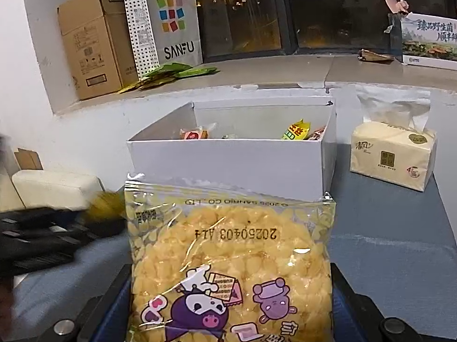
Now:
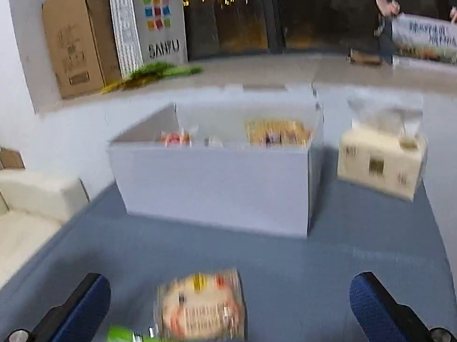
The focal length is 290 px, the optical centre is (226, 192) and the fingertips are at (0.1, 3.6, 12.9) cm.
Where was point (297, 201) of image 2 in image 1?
[311, 192]
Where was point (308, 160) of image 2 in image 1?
[322, 153]
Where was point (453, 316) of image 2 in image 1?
out of view
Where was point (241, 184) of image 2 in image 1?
[257, 177]
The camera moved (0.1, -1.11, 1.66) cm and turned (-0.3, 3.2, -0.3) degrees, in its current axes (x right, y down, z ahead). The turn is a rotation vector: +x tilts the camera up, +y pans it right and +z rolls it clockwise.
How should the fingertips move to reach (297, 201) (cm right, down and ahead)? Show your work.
Match in image 1: (311, 192)
Lens distortion: too large to triangulate
Estimated depth ≈ 31.8 cm
Right of the camera = (x - centre x) · depth / focal length = (297 - 226) · 31.8 / 290 = 7.8 cm
Down from the camera = (y - centre y) · depth / focal length = (201 - 192) · 31.8 / 290 = 1.0 cm
Offset = (right, down, depth) - fingertips = (7.8, 1.0, 31.8) - (0.1, 3.6, 12.9) = (7.7, -2.6, 18.9) cm
If I closed now, would that point be between the fingertips? no
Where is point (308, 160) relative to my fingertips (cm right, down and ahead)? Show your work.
Match in image 1: (322, 153)
Lens distortion: small
Corrected for the turn = (322, 153) rotated by (0.3, -3.2, 0.3) degrees = (305, 153)
Shift in y = 153 - 160 = -7 px, too small to triangulate
Estimated depth ≈ 29.0 cm
Right of the camera ≈ 8.4 cm
Down from the camera ≈ -3.3 cm
Offset = (right, down, depth) - fingertips = (8.4, -3.3, 29.0) - (0.1, 3.6, 12.9) = (8.3, -6.9, 16.1) cm
If I closed now, would that point be between the fingertips? no
